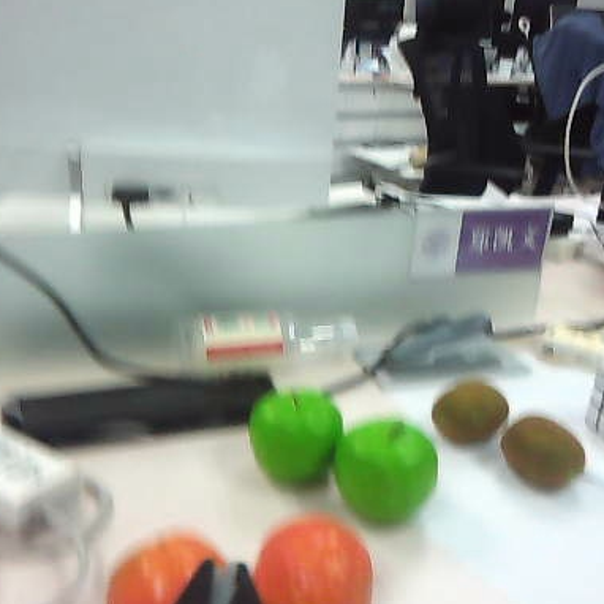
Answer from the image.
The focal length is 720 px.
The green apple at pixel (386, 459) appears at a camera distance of 53cm.
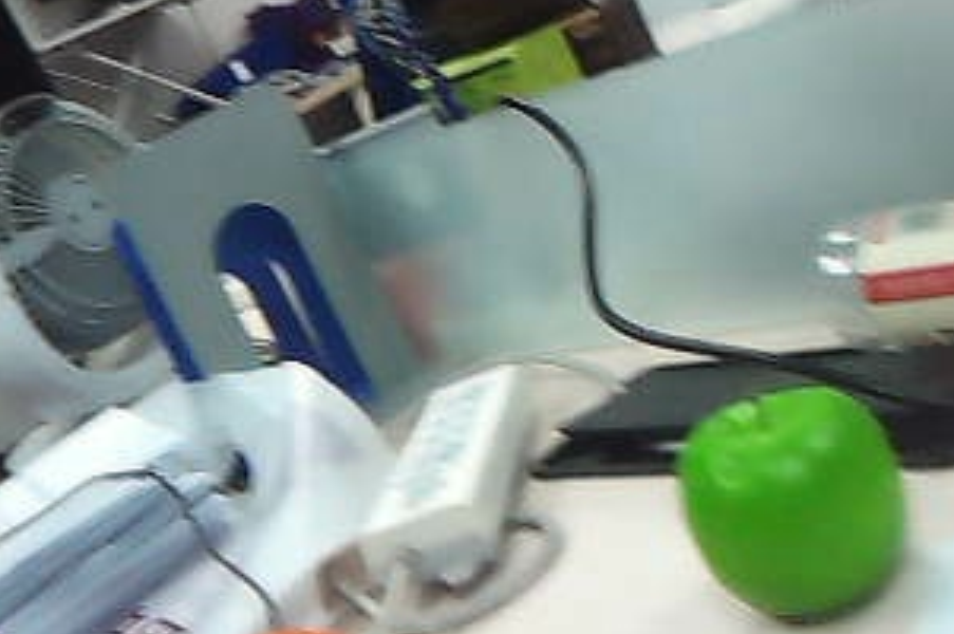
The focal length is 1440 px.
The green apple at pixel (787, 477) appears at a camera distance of 49cm.
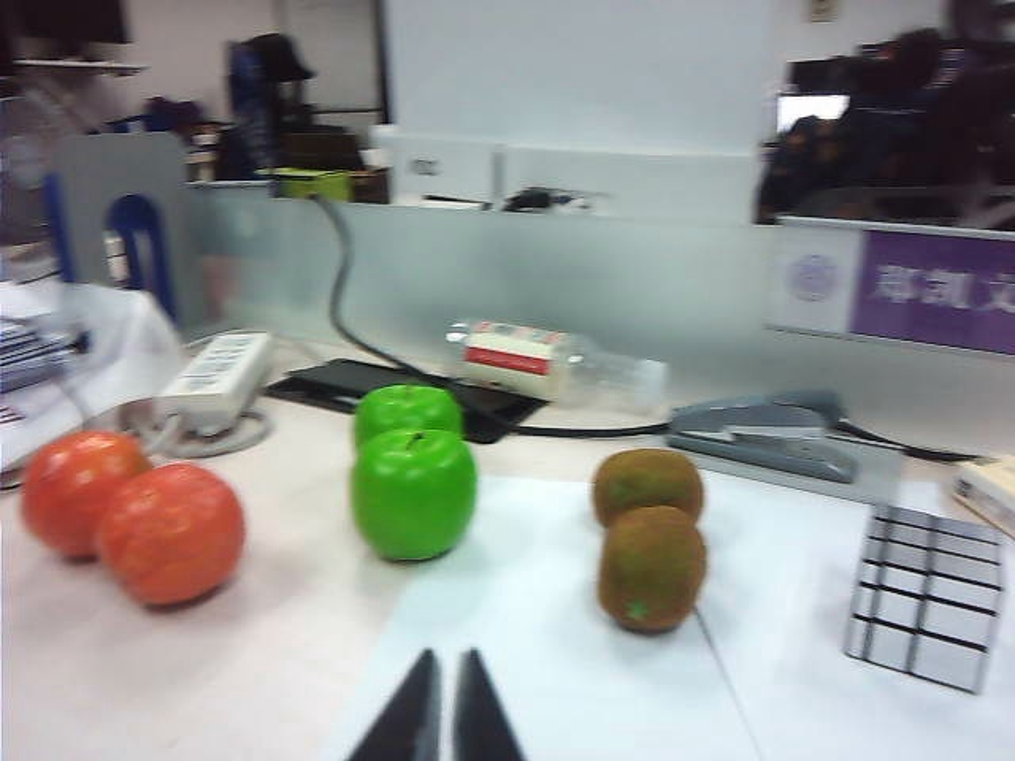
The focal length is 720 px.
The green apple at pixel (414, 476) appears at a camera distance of 41cm.
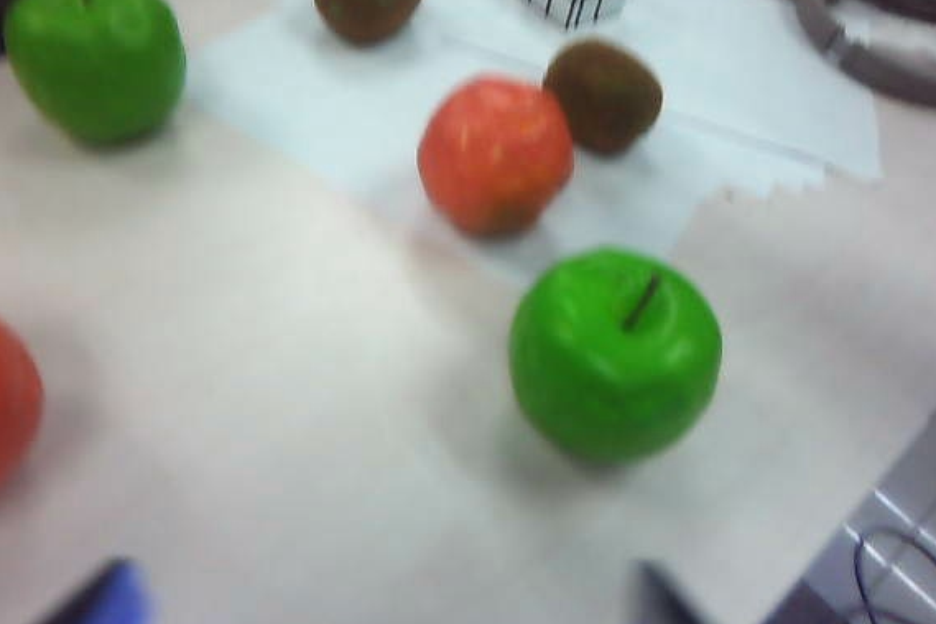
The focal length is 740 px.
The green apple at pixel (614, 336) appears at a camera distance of 27cm.
